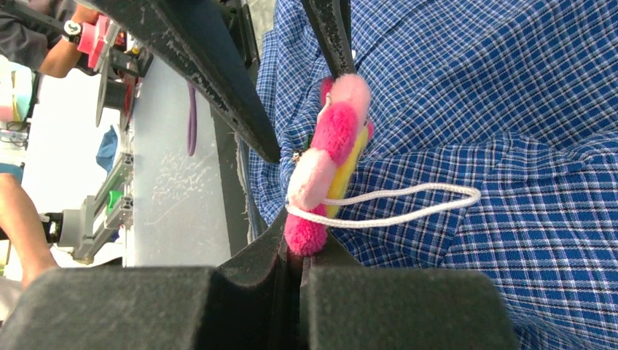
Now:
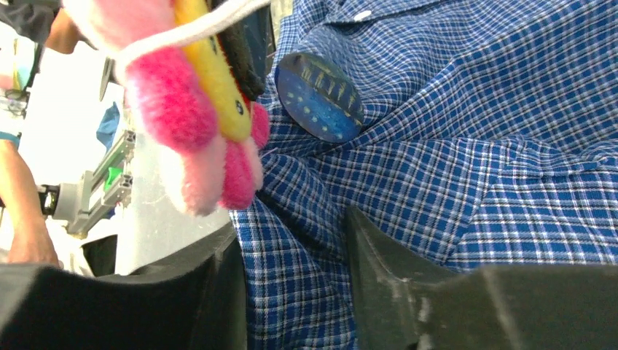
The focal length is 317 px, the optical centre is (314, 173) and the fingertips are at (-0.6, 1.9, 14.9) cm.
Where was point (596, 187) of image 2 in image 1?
[582, 188]
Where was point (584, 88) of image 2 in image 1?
[565, 80]
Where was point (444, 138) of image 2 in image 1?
[430, 149]
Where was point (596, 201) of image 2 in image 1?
[582, 203]
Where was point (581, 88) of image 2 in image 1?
[562, 81]
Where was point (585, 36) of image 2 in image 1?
[555, 31]
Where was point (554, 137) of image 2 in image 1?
[542, 131]
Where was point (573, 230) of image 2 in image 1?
[558, 236]
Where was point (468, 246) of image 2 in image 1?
[454, 258]
